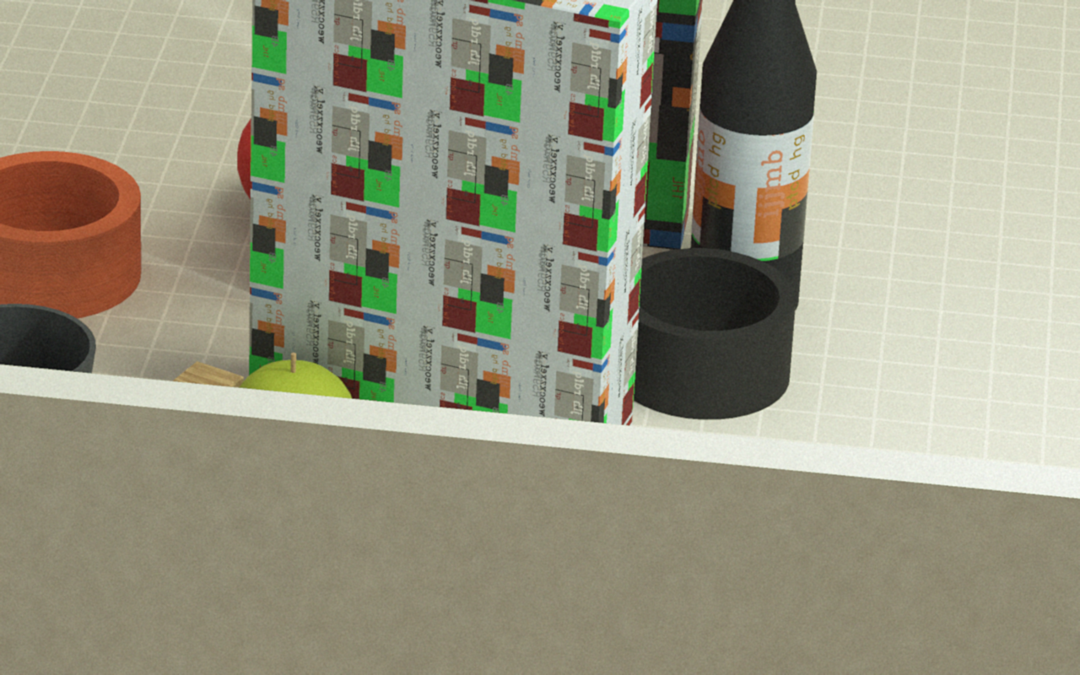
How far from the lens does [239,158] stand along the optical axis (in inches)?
98.68

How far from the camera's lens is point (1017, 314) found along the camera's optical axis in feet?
8.12

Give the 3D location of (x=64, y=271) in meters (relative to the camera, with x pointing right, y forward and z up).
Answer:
(-0.248, 2.415, 0.035)

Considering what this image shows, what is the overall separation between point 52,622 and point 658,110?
741 millimetres

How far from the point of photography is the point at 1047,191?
2.59 m

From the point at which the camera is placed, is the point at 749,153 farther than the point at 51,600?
Yes

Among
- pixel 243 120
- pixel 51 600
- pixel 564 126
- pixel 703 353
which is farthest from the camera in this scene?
pixel 243 120

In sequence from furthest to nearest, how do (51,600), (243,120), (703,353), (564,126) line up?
(243,120), (703,353), (564,126), (51,600)

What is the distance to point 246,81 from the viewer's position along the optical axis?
2.67m

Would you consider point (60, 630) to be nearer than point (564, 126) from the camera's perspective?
Yes

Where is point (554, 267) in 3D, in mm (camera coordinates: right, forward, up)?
(7, 2246, 34)

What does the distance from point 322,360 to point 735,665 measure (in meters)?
0.57

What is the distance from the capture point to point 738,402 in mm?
2370

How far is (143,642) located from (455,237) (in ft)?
1.58

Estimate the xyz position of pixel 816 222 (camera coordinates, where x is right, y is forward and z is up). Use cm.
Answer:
(15.2, 255.3, 6.4)

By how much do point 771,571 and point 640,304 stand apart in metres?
0.65

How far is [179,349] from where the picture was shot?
240.9cm

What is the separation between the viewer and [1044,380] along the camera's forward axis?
2417 millimetres

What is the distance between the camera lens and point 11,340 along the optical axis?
2.29 metres

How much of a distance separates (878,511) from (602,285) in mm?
509

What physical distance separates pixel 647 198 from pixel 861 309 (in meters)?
0.13

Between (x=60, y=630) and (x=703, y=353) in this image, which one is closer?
(x=60, y=630)

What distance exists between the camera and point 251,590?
180.3cm
